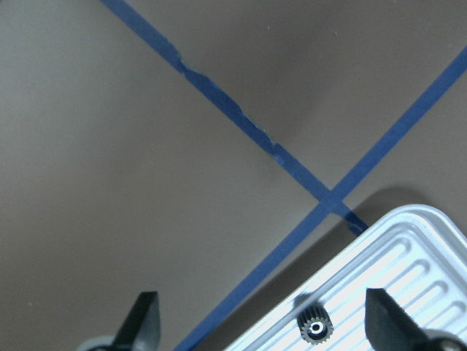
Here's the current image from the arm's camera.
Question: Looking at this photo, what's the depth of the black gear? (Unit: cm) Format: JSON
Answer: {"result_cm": 22.0}

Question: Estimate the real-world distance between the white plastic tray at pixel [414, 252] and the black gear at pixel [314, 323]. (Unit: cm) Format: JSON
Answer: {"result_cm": 8.0}

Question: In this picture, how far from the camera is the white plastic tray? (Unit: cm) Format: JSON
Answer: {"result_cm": 22.1}

